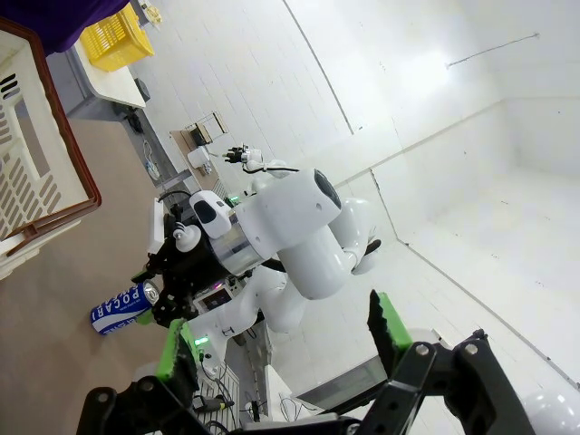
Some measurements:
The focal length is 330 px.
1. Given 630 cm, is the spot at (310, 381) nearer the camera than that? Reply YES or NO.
YES.
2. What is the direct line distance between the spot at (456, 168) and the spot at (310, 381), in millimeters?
roughly 3806 mm
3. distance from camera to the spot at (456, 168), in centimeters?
Around 471.0 cm.
